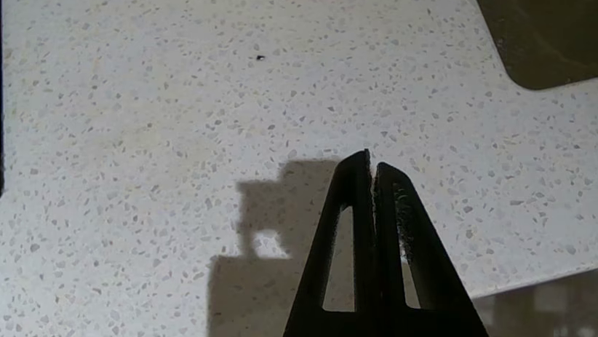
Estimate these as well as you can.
Question: What distance is the point at (x=116, y=247) from the camera at? Answer in inches. A rough figure will do.
Answer: About 10 in from the camera.

Question: What distance is the point at (x=61, y=53) from the camera at? Answer in inches. A rough figure will do.
Answer: About 12 in from the camera.

Question: What distance is the point at (x=312, y=46) from the camera at? Answer in inches. A rough figure will do.
Answer: About 11 in from the camera.

Question: What distance is the point at (x=262, y=266) from the camera at? Answer in inches. A rough figure will do.
Answer: About 9 in from the camera.

Question: What distance is the point at (x=303, y=18) from the camera at? Answer in inches. A rough figure will do.
Answer: About 11 in from the camera.

Question: What distance is the point at (x=497, y=209) from the camera at? Answer in inches. A rough figure will do.
Answer: About 9 in from the camera.

Question: Tell me how far into the scene the point at (x=572, y=333) sits, measured from the camera. Answer in inches. A rough figure will do.
Answer: 35 in.

Question: Could you tell me how far apart the point at (x=312, y=46) and the point at (x=61, y=53) really are? Answer in inches. A rough figure will do.
Answer: Approximately 6 in.

